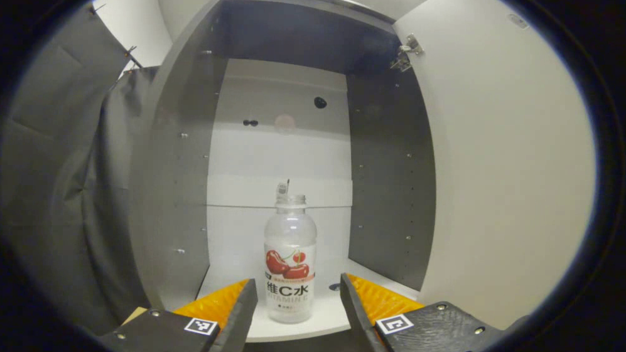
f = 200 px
* **pixel of the grey cabinet:** (175, 182)
* **straight-line distance the point at (383, 154) to the red fruit label at (291, 270):** 0.312 m.
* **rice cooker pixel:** No rice cooker in view.
* **depth to the point at (152, 221):** 0.134 m.
